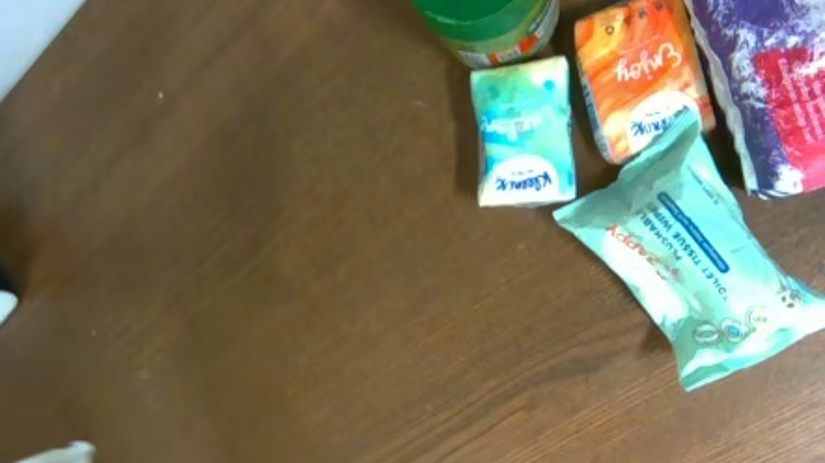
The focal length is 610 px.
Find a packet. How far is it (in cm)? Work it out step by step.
Location: (732, 308)
Opposite edges: (626, 167), (770, 357)
Apparent size = √((770 − 626)² + (357 − 167)²) = 238 px
Actual size ≈ 11.9 cm
Distance from the camera = focal length × actual size / apparent size = 610 × 11.9 / 238 = 30.5 cm
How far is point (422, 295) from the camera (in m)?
0.380
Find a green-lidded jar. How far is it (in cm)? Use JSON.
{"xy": [488, 0], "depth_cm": 26.9}
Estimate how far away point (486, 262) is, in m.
0.365
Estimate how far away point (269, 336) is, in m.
0.418
